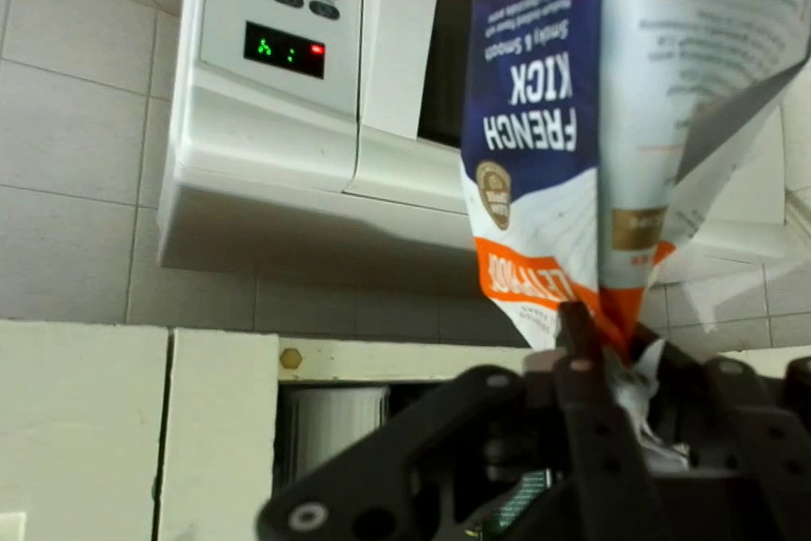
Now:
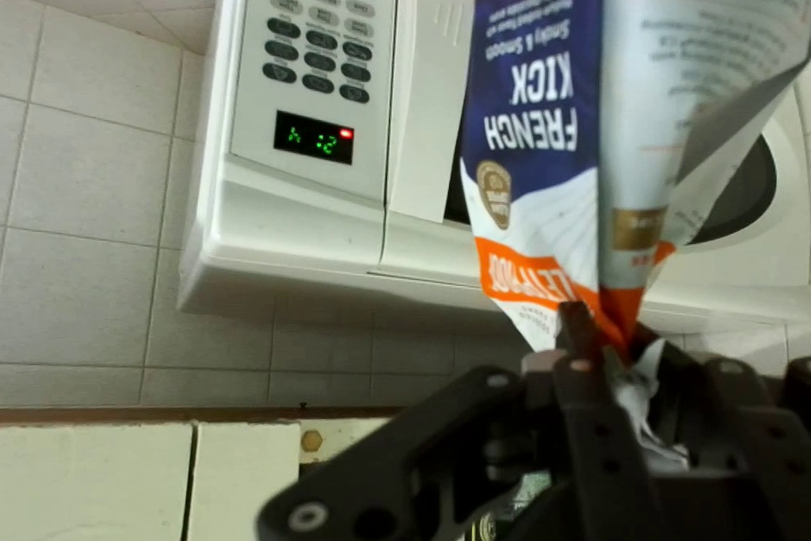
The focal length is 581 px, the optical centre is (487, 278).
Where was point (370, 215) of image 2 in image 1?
[342, 127]
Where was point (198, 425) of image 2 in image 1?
[174, 330]
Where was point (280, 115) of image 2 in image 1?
[250, 26]
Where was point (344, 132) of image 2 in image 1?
[314, 48]
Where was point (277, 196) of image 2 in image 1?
[248, 104]
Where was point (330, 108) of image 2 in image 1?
[300, 23]
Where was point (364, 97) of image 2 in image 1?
[334, 14]
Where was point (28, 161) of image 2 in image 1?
[1, 117]
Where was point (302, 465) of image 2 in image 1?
[281, 382]
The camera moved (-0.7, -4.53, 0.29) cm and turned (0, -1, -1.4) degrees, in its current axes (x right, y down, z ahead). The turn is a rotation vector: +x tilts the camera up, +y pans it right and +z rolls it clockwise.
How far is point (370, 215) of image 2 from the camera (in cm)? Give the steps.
In image 1: (342, 127)
Lens distortion: small
With the camera's turn undone = (342, 127) rotated by (0, 1, 1.4) degrees = (356, 124)
Parallax in y = 124 - 215 = -91 px
Pixels from centre = 124 - 278 = -154 px
Depth = (focal length * move down - pixels from centre * move ahead) / parallax = (581 * (-4.53) - (-154) * 0.29) / (-91) = (-2631.93 - (-44.66)) / (-91) = -2587.27 / (-91) = 28.4 cm
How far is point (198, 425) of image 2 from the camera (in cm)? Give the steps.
In image 1: (174, 330)
Lens distortion: small
With the camera's turn undone = (174, 330) rotated by (0, 1, 1.4) degrees = (186, 322)
Parallax in y = 322 - 425 = -103 px
Pixels from centre = 322 - 278 = 44 px
Depth = (focal length * move down - pixels from centre * move ahead) / parallax = (581 * (-4.53) - 44 * 0.29) / (-103) = (-2631.93 - 12.76) / (-103) = -2644.69 / (-103) = 25.7 cm
